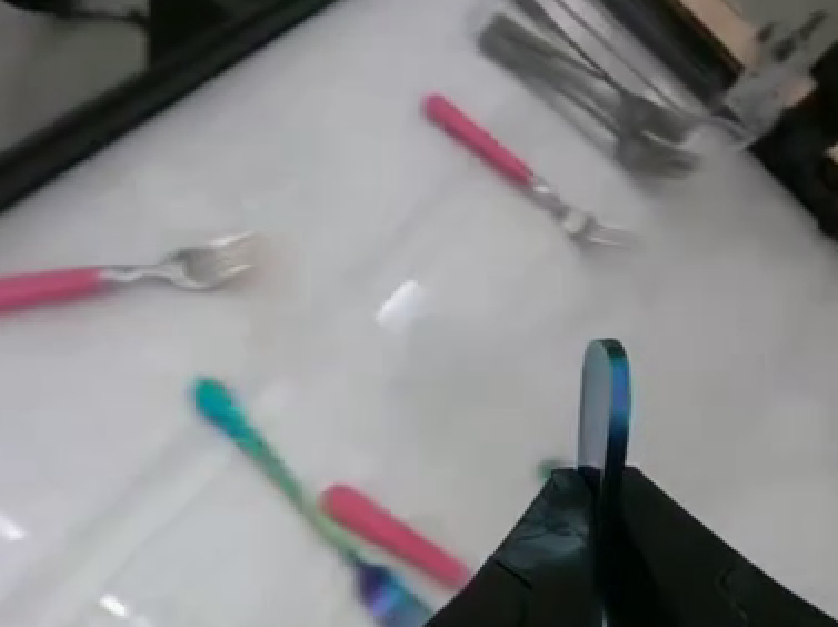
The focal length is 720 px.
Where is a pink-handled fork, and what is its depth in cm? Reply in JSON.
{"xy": [587, 232], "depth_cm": 57.2}
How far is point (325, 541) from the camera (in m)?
0.404
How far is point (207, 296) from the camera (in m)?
0.420
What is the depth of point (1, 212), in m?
0.383
